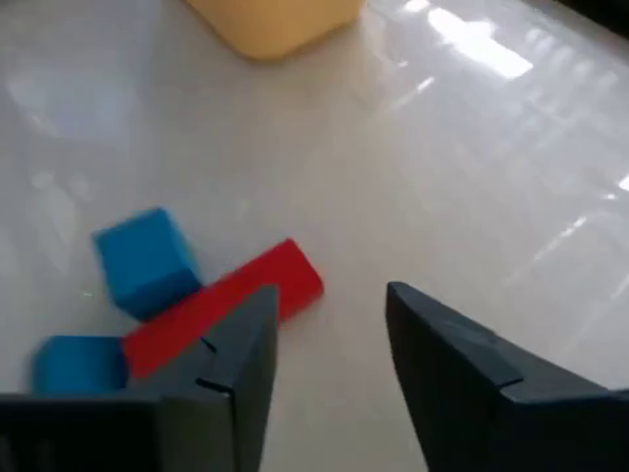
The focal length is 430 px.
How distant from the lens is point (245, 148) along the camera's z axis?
20.4 cm

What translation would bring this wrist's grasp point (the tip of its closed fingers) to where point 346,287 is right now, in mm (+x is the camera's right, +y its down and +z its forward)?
(6, 3, 61)

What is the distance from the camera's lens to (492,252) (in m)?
0.176

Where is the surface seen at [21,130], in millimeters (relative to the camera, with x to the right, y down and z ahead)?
(-152, -55, 213)

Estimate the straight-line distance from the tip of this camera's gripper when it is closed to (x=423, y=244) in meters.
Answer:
0.080

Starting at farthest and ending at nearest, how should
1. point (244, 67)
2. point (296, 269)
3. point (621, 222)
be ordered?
1. point (244, 67)
2. point (621, 222)
3. point (296, 269)

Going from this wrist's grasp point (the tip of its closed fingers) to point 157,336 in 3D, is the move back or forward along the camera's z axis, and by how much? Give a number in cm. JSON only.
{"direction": "forward", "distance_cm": 4.0}

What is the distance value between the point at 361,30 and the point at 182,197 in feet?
0.458

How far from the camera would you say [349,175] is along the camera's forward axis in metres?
0.195

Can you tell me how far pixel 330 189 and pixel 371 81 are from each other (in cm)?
7.0

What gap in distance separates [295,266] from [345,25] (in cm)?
15.8

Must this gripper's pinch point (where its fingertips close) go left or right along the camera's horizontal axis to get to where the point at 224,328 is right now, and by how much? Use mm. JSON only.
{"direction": "left", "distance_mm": 24}

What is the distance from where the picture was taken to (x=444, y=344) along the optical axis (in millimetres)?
76

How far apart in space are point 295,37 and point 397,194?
4.22 inches

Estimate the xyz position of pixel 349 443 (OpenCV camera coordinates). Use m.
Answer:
(0.012, 0.071, 0.145)

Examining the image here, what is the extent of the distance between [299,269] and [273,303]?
0.221 feet

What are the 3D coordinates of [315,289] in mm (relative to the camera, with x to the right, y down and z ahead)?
(0, 20, 160)

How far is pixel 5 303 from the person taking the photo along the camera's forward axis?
171 mm

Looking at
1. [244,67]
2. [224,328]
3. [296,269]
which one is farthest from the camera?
[244,67]

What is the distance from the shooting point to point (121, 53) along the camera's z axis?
0.779 ft

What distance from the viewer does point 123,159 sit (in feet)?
0.665

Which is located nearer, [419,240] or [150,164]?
[419,240]

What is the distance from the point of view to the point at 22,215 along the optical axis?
0.623ft

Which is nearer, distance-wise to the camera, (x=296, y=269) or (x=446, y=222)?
(x=296, y=269)

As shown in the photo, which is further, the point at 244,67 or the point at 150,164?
the point at 244,67

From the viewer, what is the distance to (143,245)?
0.148 meters

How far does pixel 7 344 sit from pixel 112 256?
6.4cm
